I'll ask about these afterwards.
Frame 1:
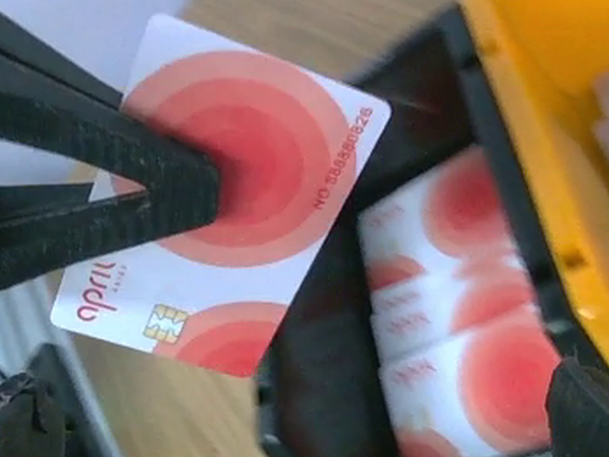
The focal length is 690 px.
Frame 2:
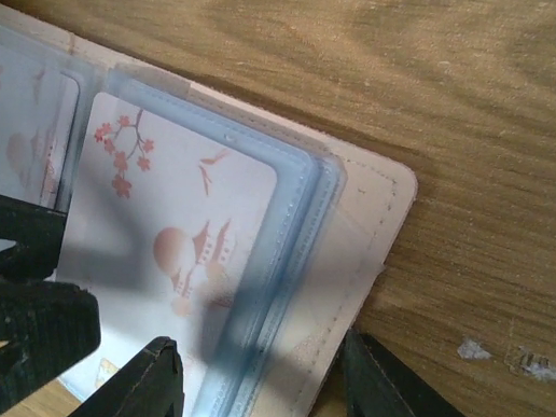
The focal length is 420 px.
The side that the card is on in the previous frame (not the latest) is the left.
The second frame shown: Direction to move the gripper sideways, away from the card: right.
